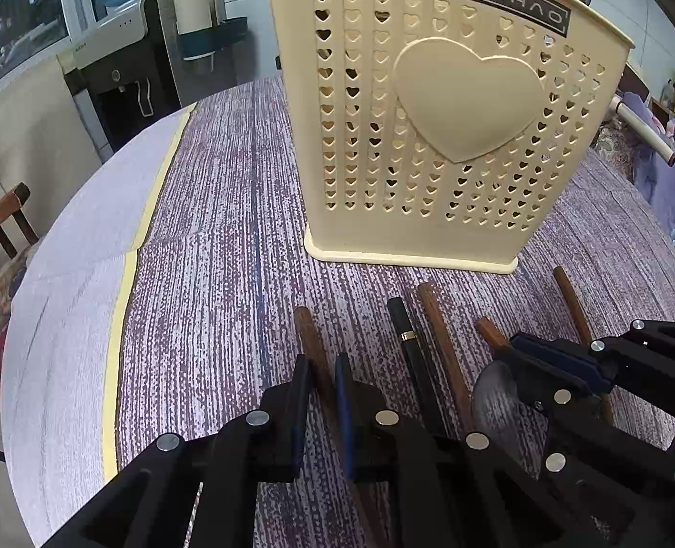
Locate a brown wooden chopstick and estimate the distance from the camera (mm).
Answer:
[310,336], 135 mm

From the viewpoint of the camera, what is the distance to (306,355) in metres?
0.13

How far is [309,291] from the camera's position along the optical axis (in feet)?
0.49

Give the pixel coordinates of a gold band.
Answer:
(408, 336)

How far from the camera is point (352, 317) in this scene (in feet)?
0.46

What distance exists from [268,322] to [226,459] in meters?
0.09

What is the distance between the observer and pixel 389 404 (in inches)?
4.54

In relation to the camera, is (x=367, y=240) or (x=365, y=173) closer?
(x=365, y=173)

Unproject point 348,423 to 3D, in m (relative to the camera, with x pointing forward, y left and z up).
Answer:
(0.077, -0.003, -0.043)

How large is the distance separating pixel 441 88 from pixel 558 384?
0.374ft

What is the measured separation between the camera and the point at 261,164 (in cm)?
22.2

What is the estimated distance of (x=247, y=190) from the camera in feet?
0.65

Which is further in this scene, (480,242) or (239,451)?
(480,242)

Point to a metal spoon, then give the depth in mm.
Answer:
(496, 398), 114 mm

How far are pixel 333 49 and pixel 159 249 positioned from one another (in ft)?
0.52

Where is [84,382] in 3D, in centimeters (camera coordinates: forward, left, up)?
(11.2, 14.5, -6.1)

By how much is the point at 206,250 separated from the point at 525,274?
0.20 metres

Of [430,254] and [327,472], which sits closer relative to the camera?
[327,472]

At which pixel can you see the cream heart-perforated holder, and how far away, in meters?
(446, 126), 0.092 meters

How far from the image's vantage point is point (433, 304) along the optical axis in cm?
14.2

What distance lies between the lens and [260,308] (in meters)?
0.14

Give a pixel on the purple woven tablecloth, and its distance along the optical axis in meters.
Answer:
(208, 236), 0.171 meters
